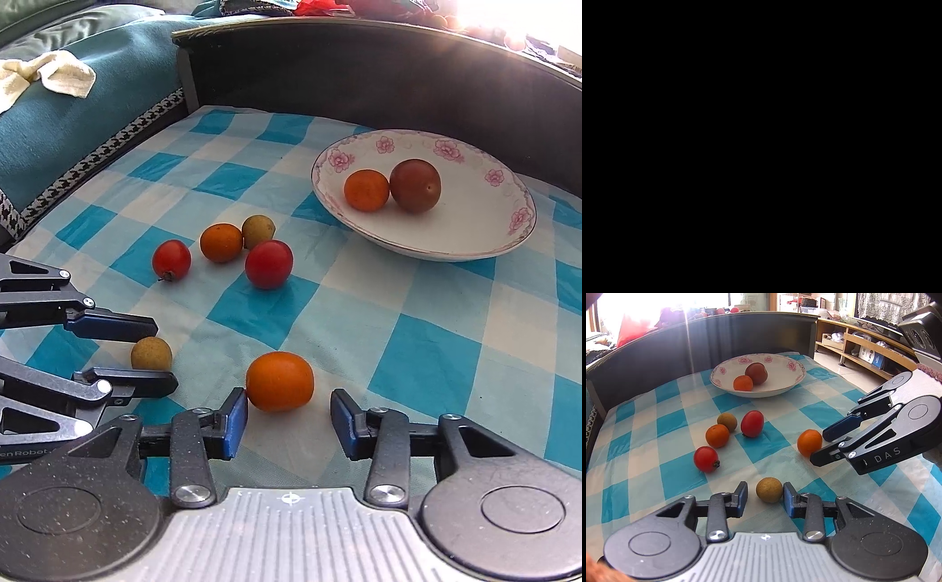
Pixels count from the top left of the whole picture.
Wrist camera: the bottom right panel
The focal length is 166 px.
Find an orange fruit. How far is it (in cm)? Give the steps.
Pixel: (742, 383)
Edge pixels: (732, 383), (753, 383)
Apparent size = 753 - 732 = 21 px
Actual size ~ 3.4 cm
Distance = focal length * actual size / apparent size = 166 * 3.4 / 21 = 26.9 cm
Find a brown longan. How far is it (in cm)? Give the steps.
Pixel: (769, 489)
Edge pixels: (769, 476), (769, 503)
Apparent size = 503 - 476 = 27 px
Actual size ~ 2.4 cm
Distance = focal length * actual size / apparent size = 166 * 2.4 / 27 = 14.8 cm
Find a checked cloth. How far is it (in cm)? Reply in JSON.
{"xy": [652, 425], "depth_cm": 23.3}
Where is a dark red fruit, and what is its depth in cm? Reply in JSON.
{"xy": [756, 370], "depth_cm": 27.0}
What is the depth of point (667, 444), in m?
0.207
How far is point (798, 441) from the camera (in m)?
0.189
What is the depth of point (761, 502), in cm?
15.7
